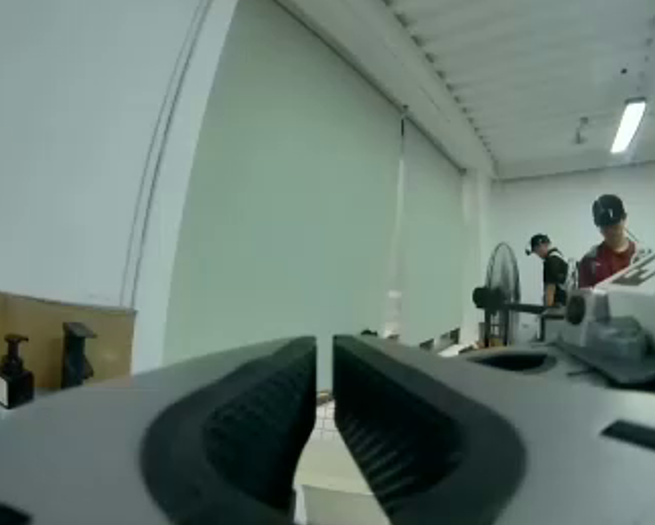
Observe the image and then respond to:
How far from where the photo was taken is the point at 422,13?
5.020 feet

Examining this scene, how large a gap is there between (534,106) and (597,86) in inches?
24.76

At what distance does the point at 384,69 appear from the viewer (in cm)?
182.7

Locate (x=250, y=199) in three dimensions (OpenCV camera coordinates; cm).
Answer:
(-32.0, -25.3, 121.8)

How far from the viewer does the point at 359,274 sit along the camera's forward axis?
6.084ft

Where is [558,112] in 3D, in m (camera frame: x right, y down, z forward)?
(2.361, -1.384, 2.393)

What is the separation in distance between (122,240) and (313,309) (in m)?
1.012

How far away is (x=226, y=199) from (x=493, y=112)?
2819mm

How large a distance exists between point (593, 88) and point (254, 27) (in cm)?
290.5

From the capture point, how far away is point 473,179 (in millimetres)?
3450

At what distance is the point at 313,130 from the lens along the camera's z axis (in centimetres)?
148.6

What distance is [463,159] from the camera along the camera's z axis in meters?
3.202

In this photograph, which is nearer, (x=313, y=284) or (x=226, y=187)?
(x=226, y=187)

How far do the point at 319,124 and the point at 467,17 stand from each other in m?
1.311

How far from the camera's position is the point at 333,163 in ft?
5.316

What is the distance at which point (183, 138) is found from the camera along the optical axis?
774mm

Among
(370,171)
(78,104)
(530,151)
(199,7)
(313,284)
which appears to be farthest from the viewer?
(530,151)

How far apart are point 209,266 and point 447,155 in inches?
113.50

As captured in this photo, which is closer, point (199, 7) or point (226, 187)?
point (199, 7)

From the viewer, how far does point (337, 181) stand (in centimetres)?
166.2

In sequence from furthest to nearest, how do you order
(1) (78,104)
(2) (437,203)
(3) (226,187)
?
(2) (437,203), (3) (226,187), (1) (78,104)

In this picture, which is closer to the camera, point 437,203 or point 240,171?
point 240,171

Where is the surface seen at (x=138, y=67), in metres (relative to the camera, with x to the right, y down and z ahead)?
(-0.540, -0.522, 0.656)
